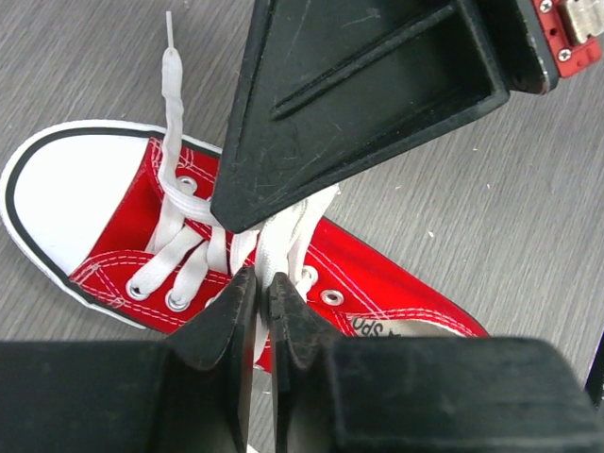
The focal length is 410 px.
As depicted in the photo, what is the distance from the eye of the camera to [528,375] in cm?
3.4

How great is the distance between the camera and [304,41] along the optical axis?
10.1 centimetres

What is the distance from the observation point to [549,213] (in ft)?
0.87

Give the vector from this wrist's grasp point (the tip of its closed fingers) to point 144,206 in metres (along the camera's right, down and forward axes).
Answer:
(-0.050, -0.027, 0.016)

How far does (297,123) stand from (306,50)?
0.059ft

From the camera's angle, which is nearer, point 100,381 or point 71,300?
point 100,381

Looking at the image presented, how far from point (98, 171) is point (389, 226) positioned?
0.15 metres

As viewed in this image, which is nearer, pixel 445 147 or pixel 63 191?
pixel 63 191

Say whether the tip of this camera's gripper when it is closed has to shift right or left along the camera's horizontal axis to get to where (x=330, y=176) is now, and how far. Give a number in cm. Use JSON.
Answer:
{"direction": "right", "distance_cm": 2.3}

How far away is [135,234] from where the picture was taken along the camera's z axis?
0.533ft

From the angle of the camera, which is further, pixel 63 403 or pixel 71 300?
pixel 71 300

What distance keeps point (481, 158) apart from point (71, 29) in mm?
244

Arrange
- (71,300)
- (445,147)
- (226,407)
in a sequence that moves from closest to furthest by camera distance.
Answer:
(226,407) → (71,300) → (445,147)

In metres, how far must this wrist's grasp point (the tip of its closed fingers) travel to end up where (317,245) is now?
0.03

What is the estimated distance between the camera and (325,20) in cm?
9.9

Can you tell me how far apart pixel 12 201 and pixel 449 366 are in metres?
0.17

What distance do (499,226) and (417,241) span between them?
55mm

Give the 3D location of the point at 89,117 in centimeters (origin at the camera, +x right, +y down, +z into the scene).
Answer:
(-11.0, -5.6, 20.1)

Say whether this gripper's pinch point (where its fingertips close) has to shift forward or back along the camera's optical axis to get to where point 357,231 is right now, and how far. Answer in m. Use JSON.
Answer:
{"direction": "forward", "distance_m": 0.083}

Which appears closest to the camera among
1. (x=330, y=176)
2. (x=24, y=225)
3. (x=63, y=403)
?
(x=63, y=403)

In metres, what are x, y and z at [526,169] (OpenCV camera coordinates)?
(0.138, -0.035, 0.264)

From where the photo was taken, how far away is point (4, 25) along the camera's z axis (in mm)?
195

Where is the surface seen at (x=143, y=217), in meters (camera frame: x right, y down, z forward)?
(-0.066, -0.004, 0.164)

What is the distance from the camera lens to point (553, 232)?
0.26 metres

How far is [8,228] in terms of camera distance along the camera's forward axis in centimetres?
15.1

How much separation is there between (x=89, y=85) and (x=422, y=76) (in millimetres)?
175

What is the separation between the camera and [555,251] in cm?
26.3
